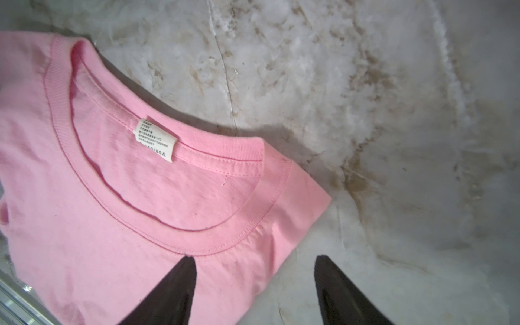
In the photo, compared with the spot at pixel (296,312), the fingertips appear higher.
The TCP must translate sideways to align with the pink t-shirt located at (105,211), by 0.127 m left.
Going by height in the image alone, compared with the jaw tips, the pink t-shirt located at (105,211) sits higher.
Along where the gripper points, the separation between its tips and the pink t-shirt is 0.055 m.
